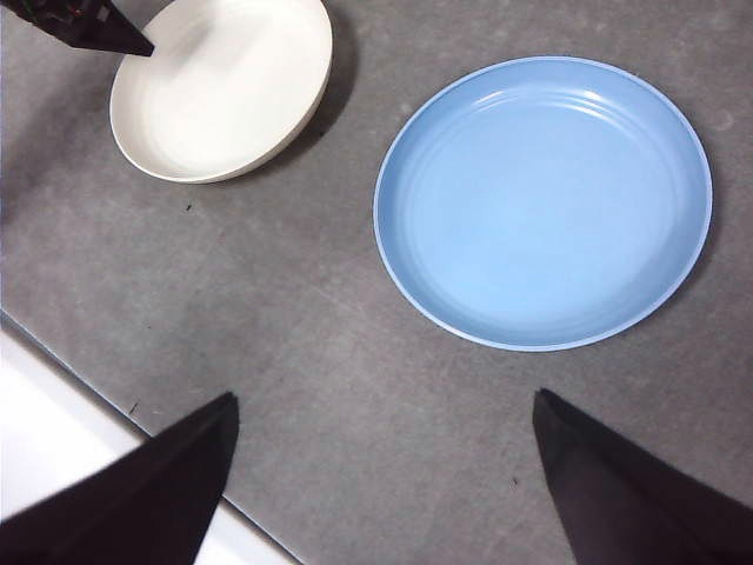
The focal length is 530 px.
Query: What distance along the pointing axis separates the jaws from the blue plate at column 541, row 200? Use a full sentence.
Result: In the pointing direction, the distance still to close between the jaws and the blue plate at column 541, row 200 is 24 cm.
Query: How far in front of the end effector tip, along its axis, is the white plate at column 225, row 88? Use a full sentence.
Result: Only counting the approach direction, the white plate at column 225, row 88 is forward of the fingertip plane by 37 cm.
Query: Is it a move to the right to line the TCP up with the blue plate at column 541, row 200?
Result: Yep
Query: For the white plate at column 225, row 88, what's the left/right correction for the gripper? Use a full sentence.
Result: To line the gripper up with the white plate at column 225, row 88, it needs to move 13 cm left.
